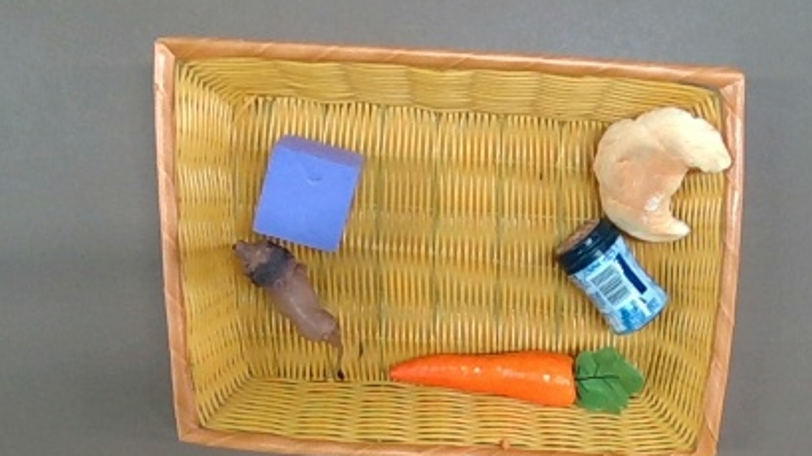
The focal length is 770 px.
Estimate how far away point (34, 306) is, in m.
0.601
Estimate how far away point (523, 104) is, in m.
0.550
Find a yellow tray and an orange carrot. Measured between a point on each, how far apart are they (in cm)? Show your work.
Yellow tray: pixel (477, 143), depth ~ 57.4 cm
Orange carrot: pixel (539, 377), depth ~ 58.1 cm
Gap across the image ~ 18.2 cm
Depth gap = 58.1 - 57.4 = 0.7 cm
Distance = sqrt(gap across the image**2 + depth gap**2) = sqrt(18.2**2 + 0.7**2) = 18.2 cm
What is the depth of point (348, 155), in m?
0.548
